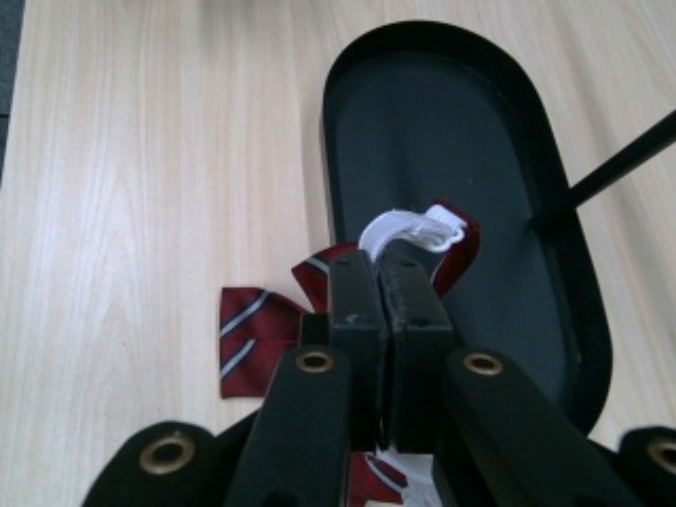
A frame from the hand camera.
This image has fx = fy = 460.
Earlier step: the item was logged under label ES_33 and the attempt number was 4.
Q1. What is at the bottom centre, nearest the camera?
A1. A black robot gripper

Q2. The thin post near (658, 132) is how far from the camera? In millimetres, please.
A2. Roughly 210 millimetres

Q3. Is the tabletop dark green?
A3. No, the tabletop is light wood-coloured.

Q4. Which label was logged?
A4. The item was logged under label ES_33.

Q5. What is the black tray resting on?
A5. A light wooden table

